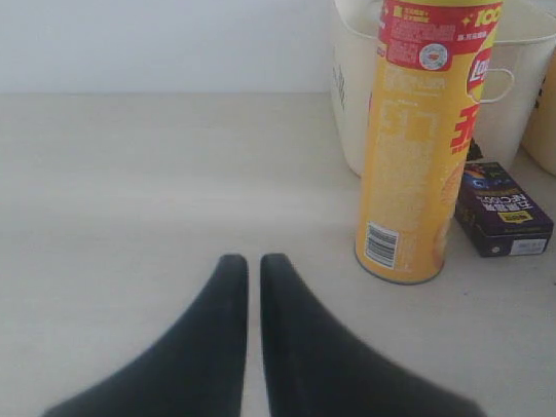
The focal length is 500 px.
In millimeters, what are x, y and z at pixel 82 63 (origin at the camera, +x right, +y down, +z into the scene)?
(-256, -190, 645)

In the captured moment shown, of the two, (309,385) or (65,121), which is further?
(65,121)

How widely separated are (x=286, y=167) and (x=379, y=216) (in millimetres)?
176

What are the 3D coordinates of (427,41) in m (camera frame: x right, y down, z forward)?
(0.082, -0.092, 0.279)

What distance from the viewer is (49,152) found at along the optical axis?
0.539 m

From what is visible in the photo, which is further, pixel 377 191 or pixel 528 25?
pixel 528 25

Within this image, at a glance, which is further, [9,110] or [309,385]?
[9,110]

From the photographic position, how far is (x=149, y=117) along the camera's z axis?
60.9cm

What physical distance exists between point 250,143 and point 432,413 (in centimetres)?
50.8

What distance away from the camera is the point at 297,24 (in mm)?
615

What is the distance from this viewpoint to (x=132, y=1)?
59.8 cm

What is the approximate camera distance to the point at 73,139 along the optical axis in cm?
56.5

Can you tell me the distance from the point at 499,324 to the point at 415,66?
18.0cm

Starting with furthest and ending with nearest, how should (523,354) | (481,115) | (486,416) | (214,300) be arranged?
(481,115), (523,354), (486,416), (214,300)

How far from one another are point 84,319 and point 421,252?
236 millimetres

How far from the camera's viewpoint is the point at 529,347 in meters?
0.332

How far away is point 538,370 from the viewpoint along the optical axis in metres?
0.318

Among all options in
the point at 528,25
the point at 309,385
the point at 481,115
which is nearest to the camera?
the point at 309,385

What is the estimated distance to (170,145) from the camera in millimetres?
552

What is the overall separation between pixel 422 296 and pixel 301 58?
0.381 m

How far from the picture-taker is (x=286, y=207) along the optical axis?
0.454 meters

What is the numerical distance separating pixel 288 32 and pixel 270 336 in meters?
0.582

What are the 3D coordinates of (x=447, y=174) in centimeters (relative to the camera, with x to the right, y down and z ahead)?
(10.7, -2.2, 32.5)
